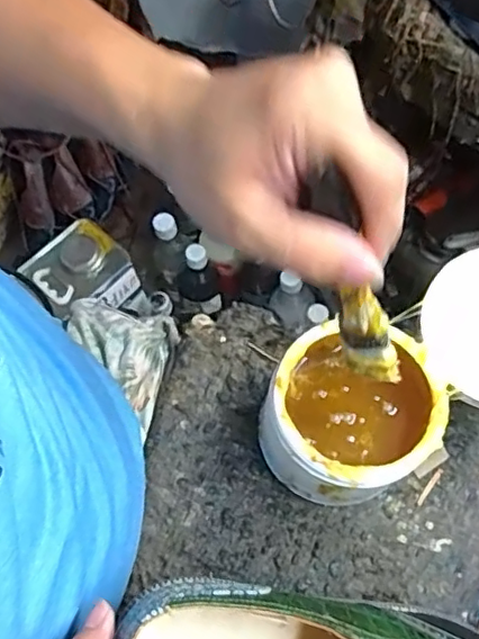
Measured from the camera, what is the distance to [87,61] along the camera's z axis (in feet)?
1.033

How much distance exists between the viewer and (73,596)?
31.5cm

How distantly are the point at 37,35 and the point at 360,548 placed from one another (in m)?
0.344

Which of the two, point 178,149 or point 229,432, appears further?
point 229,432

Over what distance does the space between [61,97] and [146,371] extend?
0.672 feet

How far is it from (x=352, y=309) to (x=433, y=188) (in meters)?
0.519

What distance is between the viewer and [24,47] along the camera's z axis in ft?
1.082

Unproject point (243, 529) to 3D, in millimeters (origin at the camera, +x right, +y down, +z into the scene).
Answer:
(3, 143, 406)

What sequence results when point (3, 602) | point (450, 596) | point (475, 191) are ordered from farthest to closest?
point (475, 191), point (450, 596), point (3, 602)

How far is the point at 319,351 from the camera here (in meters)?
0.421

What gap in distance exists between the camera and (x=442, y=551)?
41.2cm

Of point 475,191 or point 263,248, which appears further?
point 475,191

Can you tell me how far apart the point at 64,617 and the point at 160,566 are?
0.294 ft

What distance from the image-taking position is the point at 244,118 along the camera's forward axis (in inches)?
10.47

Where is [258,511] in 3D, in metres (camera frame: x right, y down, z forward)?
(0.013, 0.133, 0.414)

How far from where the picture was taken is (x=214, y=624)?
1.100ft

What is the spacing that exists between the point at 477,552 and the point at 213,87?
343 millimetres

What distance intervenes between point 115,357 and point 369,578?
0.801 feet

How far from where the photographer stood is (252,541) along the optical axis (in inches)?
15.81

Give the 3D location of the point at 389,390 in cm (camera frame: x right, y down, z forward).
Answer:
(9.9, 4.9, 40.8)

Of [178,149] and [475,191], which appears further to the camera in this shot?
[475,191]

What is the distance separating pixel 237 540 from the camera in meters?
0.402

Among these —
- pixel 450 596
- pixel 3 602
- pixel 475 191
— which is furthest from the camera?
pixel 475 191
